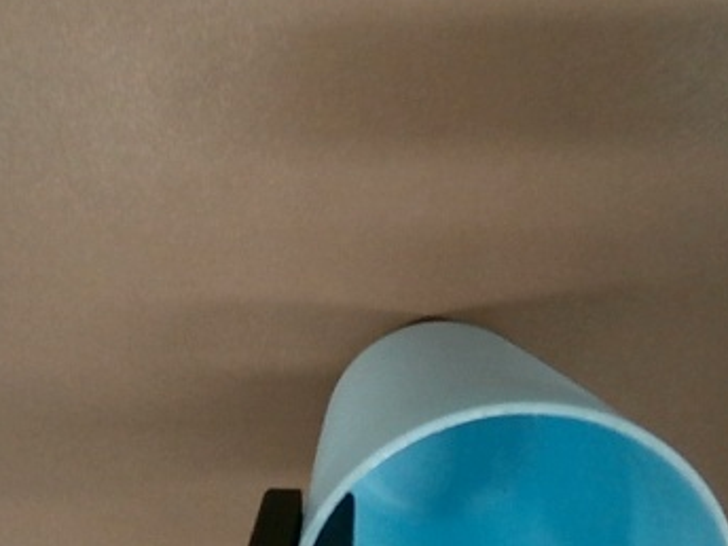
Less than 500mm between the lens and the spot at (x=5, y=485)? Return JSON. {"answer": true}
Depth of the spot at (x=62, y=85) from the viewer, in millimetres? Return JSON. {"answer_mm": 198}
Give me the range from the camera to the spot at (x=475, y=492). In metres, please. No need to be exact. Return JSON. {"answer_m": 0.22}
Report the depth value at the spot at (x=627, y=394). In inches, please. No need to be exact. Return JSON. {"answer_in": 8}
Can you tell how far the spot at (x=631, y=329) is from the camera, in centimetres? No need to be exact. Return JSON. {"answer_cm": 21}
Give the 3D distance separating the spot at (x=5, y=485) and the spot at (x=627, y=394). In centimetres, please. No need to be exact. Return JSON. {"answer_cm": 17}
